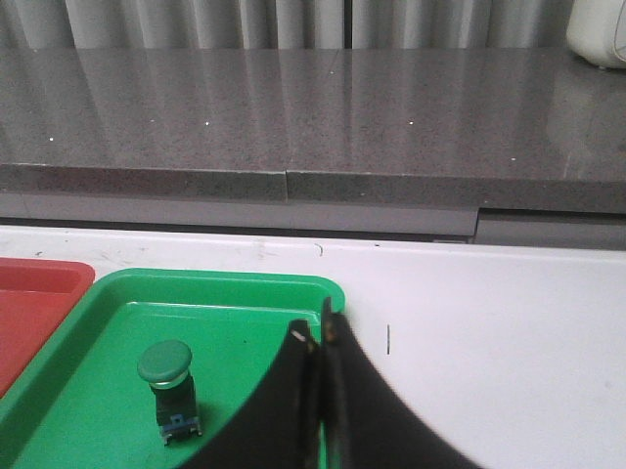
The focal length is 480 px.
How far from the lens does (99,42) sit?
3.892ft

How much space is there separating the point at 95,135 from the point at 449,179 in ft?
1.582

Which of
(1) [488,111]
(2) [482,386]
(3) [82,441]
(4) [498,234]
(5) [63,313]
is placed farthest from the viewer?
(1) [488,111]

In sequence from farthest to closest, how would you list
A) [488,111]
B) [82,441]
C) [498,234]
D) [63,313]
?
[488,111] → [498,234] → [63,313] → [82,441]

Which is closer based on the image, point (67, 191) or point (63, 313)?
point (63, 313)

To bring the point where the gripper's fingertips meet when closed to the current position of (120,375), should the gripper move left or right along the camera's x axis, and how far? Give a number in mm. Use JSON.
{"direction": "left", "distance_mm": 171}

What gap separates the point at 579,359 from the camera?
1.412 ft

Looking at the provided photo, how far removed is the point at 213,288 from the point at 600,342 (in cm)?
37.2

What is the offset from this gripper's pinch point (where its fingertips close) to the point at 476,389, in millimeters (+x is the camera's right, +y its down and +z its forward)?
(137, 108, 291)

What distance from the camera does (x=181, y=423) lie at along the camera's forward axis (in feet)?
1.183

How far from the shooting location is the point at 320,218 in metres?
0.602

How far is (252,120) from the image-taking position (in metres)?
0.708

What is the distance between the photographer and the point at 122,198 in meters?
0.625

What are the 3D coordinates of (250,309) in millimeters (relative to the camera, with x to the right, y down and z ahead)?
(-61, 89, 499)

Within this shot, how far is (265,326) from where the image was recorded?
47.7 cm

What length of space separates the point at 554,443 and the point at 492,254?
0.243 m

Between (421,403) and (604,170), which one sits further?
(604,170)

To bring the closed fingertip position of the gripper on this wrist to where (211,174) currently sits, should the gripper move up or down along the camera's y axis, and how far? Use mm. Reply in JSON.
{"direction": "up", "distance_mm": 90}

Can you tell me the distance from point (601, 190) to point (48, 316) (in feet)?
1.877

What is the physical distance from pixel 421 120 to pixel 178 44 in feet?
2.507

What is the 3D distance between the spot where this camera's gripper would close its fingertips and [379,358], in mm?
341

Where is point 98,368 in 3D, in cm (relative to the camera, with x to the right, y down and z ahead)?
(-19.1, 13.1, 43.8)

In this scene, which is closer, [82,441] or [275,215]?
[82,441]

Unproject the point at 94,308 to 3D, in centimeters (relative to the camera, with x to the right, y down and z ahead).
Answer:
(-21.2, 8.4, 47.8)

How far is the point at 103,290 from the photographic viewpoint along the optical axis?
494 mm

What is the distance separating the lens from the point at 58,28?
118.0 centimetres

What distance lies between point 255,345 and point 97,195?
313mm
